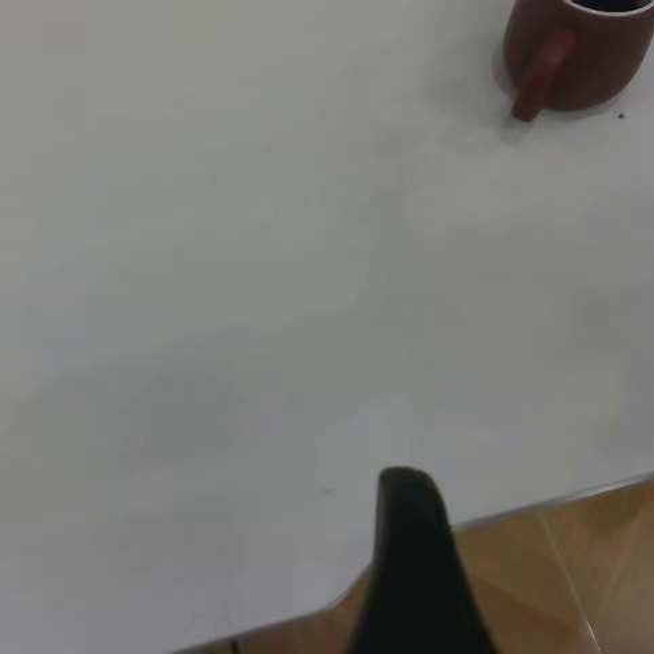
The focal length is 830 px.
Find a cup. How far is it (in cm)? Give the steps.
Location: (574, 51)
Endpoints: (504, 60), (642, 60)
Apparent size = 642 − 504 = 138 px
Real size ≈ 8.9 cm
Distance = focal length × real size / apparent size = 830 × 8.9 / 138 = 53.5 cm
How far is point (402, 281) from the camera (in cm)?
54.4
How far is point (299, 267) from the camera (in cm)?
55.0
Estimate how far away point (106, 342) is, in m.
0.528
